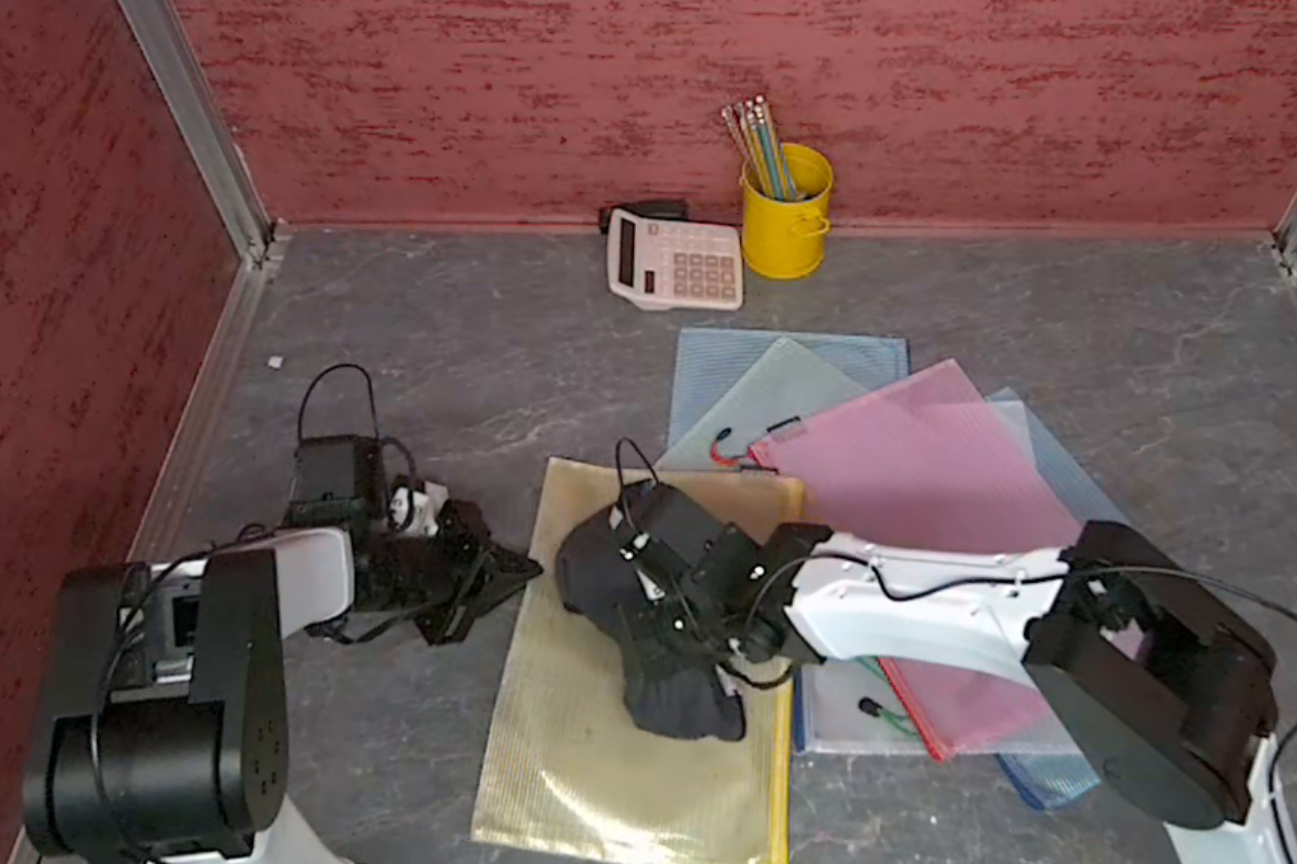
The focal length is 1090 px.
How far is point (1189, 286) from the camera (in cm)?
119.3
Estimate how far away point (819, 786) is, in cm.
85.7
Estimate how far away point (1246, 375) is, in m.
1.117
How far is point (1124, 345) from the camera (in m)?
1.139
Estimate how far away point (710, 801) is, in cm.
84.7
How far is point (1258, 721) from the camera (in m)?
0.552
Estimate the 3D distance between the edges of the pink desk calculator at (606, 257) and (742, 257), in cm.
15.0
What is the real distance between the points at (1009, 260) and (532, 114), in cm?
54.4
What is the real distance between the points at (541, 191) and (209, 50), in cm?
35.7
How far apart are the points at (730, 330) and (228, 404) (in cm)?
51.2
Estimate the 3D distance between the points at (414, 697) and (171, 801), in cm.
44.5
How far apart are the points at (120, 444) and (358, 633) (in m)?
0.373
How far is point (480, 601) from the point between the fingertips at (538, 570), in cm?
8.3
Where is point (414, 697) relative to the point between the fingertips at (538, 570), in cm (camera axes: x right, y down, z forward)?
-9.3, 9.4, -4.7
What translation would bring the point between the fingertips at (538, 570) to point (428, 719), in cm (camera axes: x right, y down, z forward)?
-7.9, 10.9, -5.8
